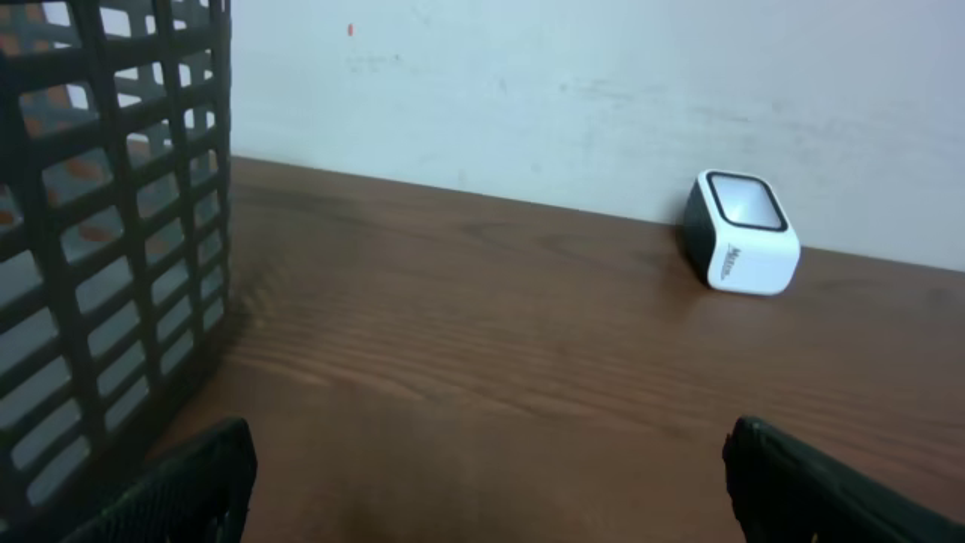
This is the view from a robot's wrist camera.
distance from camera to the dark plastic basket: 0.18 m
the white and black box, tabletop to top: 0.09 m
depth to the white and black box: 0.47 m
